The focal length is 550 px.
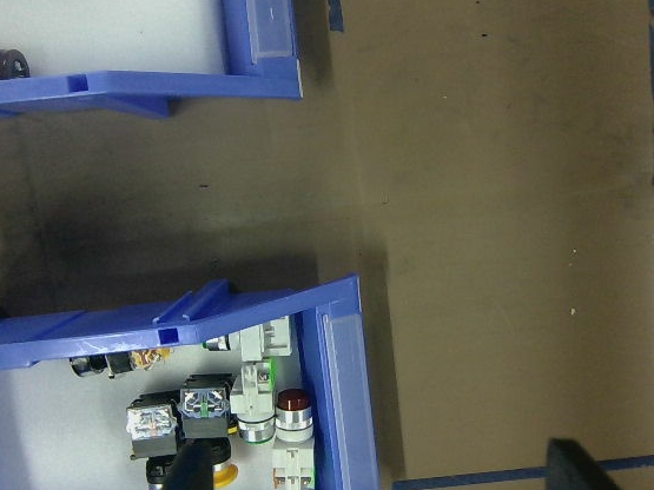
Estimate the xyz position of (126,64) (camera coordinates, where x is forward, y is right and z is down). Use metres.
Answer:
(0.390, -0.141, -0.127)

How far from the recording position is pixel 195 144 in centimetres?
41.8

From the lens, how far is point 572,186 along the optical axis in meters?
0.420

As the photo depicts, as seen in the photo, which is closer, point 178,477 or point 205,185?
point 178,477

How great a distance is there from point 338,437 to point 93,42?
32.3cm

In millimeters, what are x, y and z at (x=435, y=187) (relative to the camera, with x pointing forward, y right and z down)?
(422, 84, -44)

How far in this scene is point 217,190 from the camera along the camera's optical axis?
0.424 metres

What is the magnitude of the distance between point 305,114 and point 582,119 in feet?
0.691

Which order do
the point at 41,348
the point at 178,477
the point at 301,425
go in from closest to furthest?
the point at 178,477 < the point at 41,348 < the point at 301,425

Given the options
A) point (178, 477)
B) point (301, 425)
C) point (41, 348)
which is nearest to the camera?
point (178, 477)

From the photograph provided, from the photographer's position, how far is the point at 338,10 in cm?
40.3

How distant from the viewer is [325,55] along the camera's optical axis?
408 mm

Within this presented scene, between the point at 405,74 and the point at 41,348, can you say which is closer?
the point at 41,348

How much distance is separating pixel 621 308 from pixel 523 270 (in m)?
0.087

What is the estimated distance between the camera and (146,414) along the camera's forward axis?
0.388 m

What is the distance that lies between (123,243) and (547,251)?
33.4cm

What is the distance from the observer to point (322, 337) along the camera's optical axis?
362 mm

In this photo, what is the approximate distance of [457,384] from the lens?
17.46 inches

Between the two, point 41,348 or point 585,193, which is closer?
point 41,348

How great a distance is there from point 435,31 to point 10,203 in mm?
351

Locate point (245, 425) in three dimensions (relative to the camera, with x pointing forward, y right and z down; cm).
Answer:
(39.4, -5.9, 13.1)

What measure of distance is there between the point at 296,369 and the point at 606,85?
31.9cm

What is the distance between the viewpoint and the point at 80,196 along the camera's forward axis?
427mm
